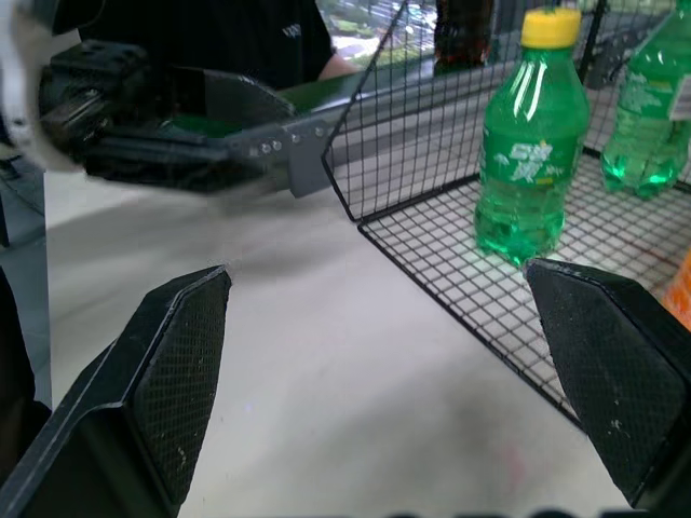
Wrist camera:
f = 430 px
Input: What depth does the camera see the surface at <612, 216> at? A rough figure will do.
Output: approximately 33 cm
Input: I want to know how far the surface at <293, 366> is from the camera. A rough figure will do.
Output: approximately 25 cm
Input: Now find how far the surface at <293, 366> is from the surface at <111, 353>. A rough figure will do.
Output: approximately 19 cm
